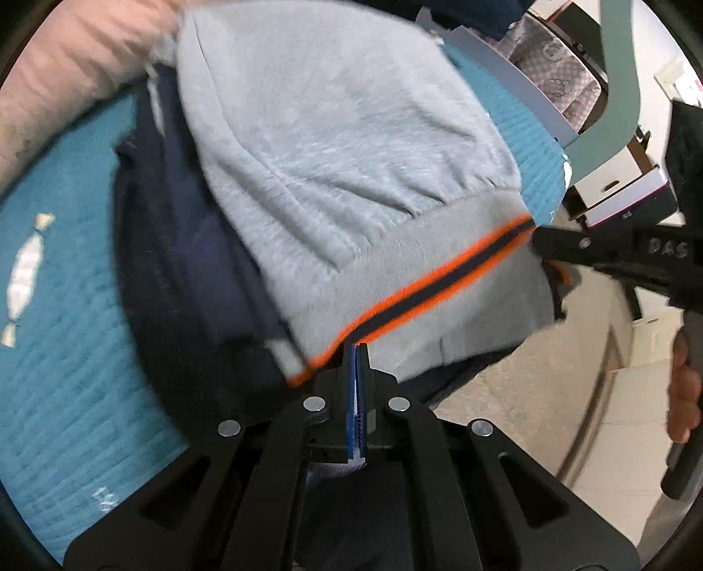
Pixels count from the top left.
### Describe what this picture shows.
A black gripper is over a pile of grey and dark clothing on a blue patterned surface, with a hand holding another black device on the right.

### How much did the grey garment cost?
The photo can't tell me that.

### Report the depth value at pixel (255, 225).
10.7 cm

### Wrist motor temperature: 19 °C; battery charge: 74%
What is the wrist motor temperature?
19 °C

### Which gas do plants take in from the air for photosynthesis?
Plants take in carbon dioxide.

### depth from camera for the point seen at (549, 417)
73.4 cm

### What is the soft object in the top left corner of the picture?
It looks like a pink pillow or cushion.

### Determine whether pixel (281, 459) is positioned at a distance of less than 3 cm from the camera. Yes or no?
No

